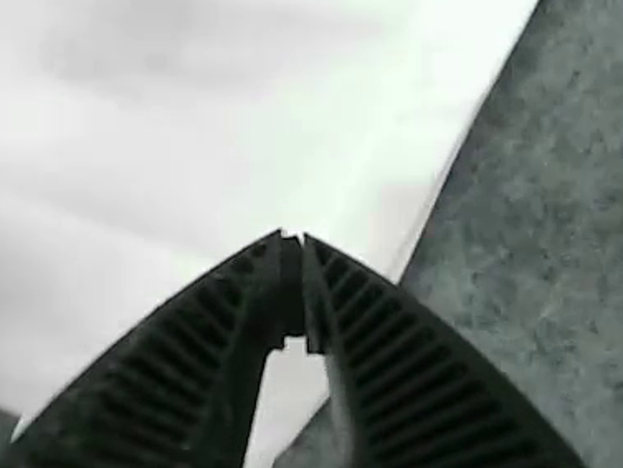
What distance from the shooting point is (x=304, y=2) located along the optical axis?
168mm

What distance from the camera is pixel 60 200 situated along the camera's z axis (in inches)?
7.03

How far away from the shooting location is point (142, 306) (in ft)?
0.615

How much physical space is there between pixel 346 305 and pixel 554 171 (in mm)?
89

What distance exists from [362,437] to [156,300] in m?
0.106

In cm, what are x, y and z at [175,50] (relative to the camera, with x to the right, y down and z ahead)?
(-3.1, -4.2, 17.0)

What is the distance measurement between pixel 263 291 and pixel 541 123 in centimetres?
9.3

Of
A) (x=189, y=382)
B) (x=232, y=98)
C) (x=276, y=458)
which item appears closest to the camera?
(x=189, y=382)

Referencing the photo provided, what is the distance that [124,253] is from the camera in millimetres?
183

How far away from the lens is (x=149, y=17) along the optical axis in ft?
0.549

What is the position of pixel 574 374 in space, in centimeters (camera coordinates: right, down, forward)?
(6.8, 3.6, 19.8)

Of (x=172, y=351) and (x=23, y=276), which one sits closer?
(x=172, y=351)

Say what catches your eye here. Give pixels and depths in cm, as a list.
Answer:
- white shirt (116, 37): 16.8 cm

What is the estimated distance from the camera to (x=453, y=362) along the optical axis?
0.329 feet

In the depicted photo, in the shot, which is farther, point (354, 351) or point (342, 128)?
point (342, 128)

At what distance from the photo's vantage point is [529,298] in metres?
0.192

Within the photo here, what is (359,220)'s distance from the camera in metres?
0.183
